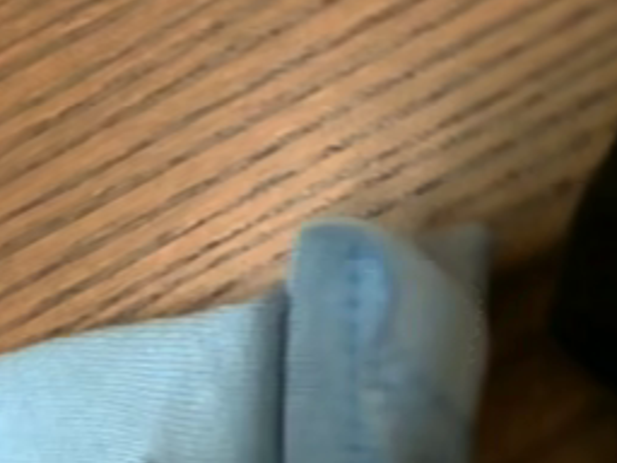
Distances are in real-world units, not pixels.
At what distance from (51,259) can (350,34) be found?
5.2cm

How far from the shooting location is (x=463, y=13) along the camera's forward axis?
0.337ft

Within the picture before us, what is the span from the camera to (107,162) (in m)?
0.110

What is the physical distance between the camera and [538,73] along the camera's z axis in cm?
10.1

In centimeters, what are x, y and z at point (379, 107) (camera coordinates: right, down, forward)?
(0.9, -1.6, 10.4)

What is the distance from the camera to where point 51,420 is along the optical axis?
0.109 metres

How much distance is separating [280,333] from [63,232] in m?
0.035

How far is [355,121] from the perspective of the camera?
10.4 cm

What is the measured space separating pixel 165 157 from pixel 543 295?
0.176ft

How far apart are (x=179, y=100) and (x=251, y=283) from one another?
2.7cm

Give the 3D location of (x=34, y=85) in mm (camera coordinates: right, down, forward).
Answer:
(-40, -21, 112)

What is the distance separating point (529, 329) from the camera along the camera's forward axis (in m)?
0.099

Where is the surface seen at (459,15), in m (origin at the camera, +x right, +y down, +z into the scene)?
(0.020, -0.028, 0.103)

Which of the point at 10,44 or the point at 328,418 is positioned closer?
the point at 328,418

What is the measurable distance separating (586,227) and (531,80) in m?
0.022

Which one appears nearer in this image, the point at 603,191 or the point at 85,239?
the point at 603,191

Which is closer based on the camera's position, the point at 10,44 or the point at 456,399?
the point at 456,399

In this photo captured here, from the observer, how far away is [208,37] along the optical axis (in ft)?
0.355

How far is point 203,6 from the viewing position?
109 mm

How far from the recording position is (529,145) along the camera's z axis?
10.0cm

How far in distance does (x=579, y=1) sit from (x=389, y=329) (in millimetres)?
49
